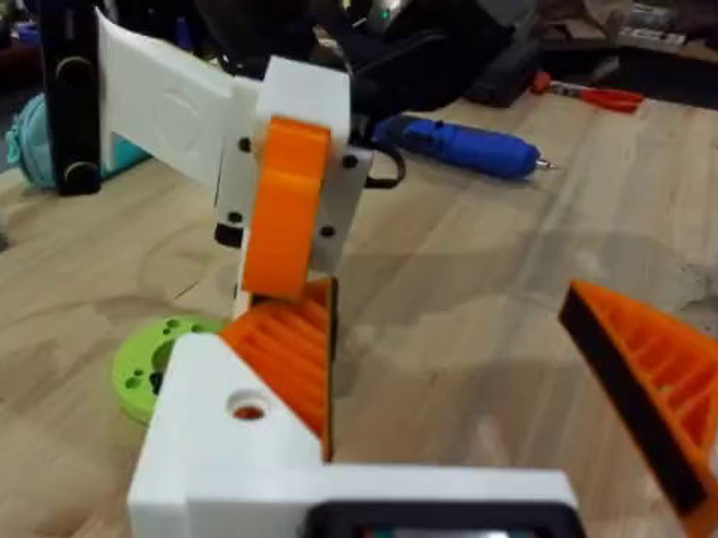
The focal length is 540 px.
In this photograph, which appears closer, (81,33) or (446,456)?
(81,33)

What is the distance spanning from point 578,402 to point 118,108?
34.2 cm

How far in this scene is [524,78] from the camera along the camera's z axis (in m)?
0.845

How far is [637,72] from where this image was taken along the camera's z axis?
3.240 feet

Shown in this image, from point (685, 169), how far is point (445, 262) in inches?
14.71

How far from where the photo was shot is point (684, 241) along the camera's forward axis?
21.81 inches

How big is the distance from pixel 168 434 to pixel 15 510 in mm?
265

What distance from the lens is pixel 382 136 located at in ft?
2.238

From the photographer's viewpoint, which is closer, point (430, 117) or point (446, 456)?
point (446, 456)

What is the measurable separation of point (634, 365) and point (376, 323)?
0.296 m

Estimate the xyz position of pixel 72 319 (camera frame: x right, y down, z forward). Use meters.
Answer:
(-0.224, 0.039, 0.409)

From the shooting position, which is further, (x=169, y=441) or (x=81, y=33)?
(x=81, y=33)

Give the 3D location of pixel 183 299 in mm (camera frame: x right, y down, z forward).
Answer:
(-144, 25, 436)

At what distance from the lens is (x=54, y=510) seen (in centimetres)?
28.7

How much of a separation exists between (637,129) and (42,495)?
0.804 m

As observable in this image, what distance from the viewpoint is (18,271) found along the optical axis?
0.450 metres

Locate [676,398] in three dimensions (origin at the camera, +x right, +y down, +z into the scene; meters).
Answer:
(0.072, 0.029, 0.130)

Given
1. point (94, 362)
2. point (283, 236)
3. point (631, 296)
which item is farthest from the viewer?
point (631, 296)

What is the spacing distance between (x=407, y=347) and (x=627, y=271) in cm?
23.1

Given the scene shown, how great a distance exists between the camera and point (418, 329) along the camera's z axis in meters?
0.426

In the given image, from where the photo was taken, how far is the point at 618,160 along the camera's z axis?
0.695 m

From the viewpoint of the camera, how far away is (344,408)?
359 mm

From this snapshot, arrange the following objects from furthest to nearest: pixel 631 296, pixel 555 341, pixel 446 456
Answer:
pixel 631 296 > pixel 555 341 > pixel 446 456
